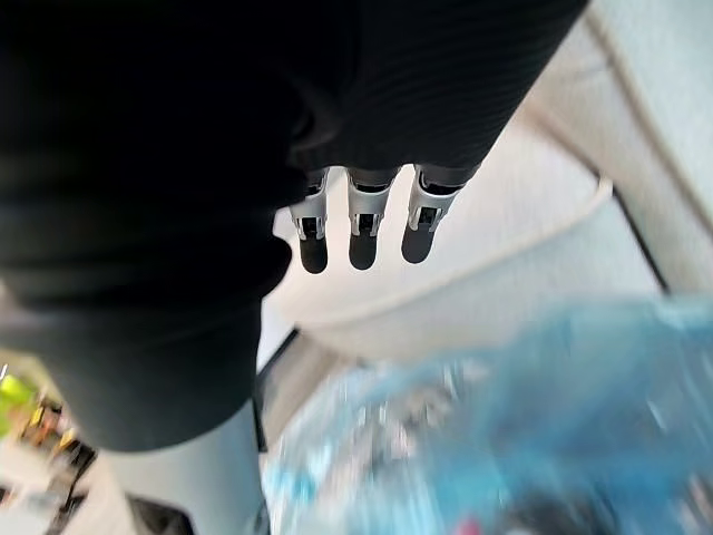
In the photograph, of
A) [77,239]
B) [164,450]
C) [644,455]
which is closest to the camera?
[77,239]

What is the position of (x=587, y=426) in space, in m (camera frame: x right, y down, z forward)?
(0.121, 0.072, 0.168)

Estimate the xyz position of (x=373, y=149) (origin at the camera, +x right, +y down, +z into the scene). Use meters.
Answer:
(0.006, -0.028, 0.072)

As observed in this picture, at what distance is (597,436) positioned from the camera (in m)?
0.164

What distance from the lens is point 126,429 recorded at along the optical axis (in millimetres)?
66

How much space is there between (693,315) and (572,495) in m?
0.114

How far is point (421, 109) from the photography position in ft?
0.205

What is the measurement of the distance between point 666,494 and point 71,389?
0.230 metres

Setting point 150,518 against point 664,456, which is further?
point 664,456

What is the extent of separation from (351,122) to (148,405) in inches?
2.57

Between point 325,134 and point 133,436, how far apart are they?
2.78 inches

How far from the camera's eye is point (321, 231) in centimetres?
16.8

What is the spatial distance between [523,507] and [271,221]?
18.6 centimetres

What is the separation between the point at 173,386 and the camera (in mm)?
63

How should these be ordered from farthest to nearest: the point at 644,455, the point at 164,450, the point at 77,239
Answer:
the point at 644,455
the point at 164,450
the point at 77,239

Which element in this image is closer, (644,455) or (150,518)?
(150,518)

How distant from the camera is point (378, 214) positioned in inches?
5.75

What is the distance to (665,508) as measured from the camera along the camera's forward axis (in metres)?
0.148

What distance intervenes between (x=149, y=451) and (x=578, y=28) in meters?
0.292

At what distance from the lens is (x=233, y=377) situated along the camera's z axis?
71 mm

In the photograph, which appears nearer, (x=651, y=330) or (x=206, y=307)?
(x=206, y=307)

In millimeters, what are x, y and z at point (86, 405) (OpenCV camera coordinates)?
(-49, 23, 64)

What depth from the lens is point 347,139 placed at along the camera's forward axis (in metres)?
0.069
